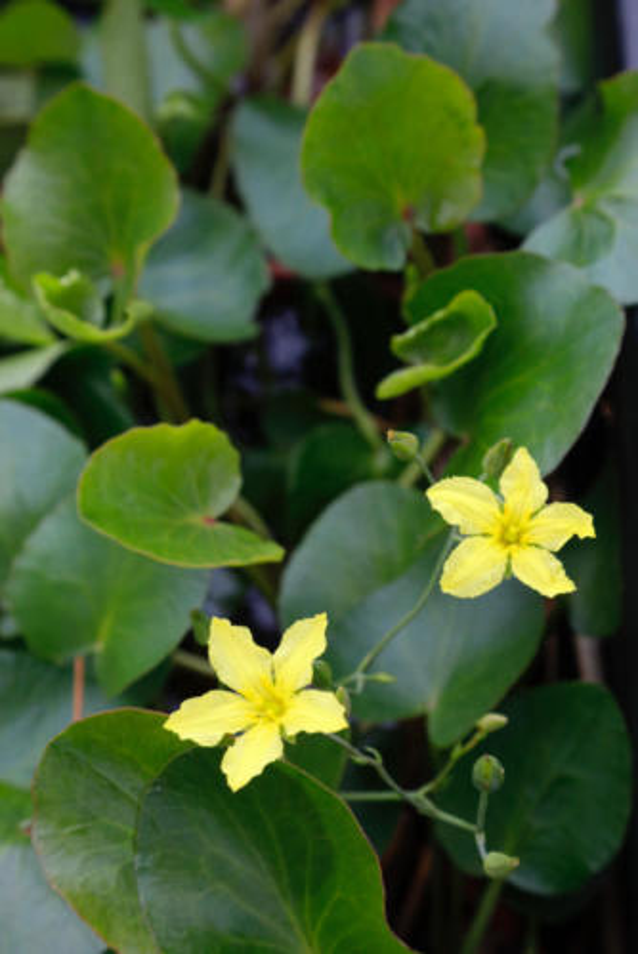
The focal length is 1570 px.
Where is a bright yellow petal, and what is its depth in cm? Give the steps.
Pixel: (211, 718)
Endpoints: (165, 727), (251, 708)
Size in pixels = √((251 - 165)² + (727 - 708)²) = 88 px
True size ≈ 1.6 cm
Depth = focal length × true size / size in pixels = 1570 × 1.6 / 88 = 28.5 cm
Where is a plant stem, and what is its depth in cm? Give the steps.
Pixel: (348, 369)
Endpoints: (323, 285), (375, 449)
Size in pixels = √((375 - 323)² + (449 - 285)²) = 172 px
True size ≈ 4.8 cm
Depth = focal length × true size / size in pixels = 1570 × 4.8 / 172 = 43.8 cm
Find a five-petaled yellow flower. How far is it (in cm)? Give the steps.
Pixel: (260, 697)
Endpoints: (201, 745), (325, 628)
Size in pixels = √((325 - 201)² + (745 - 628)²) = 170 px
True size ≈ 3.1 cm
Depth = focal length × true size / size in pixels = 1570 × 3.1 / 170 = 28.6 cm
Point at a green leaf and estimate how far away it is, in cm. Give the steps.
Pixel: (388, 584)
Endpoints: (316, 521), (497, 701)
Size in pixels = √((497 - 316)² + (701 - 521)²) = 255 px
True size ≈ 5.7 cm
Depth = focal length × true size / size in pixels = 1570 × 5.7 / 255 = 35.1 cm
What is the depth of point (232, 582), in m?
0.418
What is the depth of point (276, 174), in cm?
44.3
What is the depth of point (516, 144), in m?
0.384
